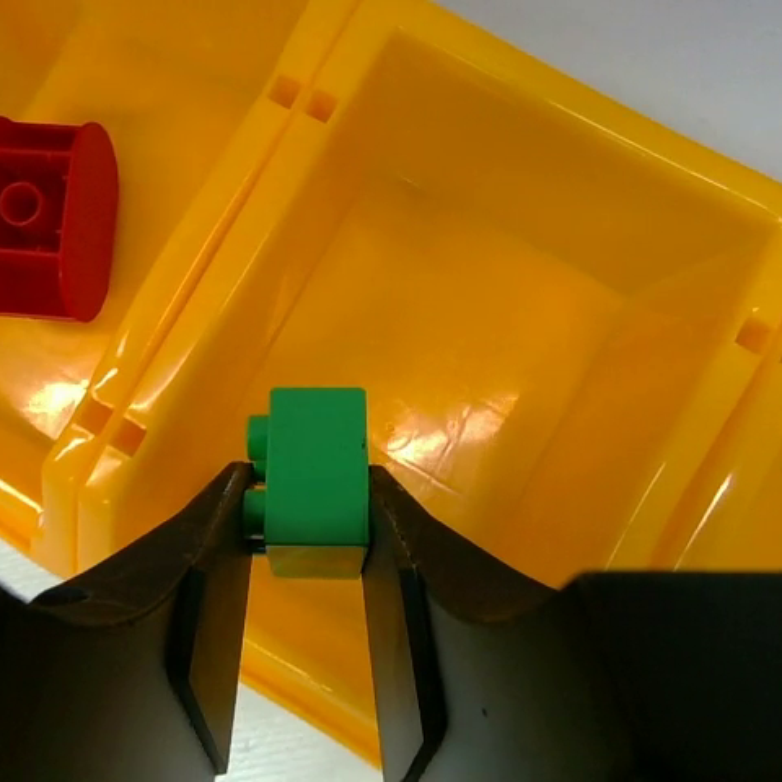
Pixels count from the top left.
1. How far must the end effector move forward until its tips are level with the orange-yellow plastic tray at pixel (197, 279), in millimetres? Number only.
34
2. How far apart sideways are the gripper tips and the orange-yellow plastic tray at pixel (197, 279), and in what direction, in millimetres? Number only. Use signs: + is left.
25
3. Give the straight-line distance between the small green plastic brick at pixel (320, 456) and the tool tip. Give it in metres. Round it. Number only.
0.03
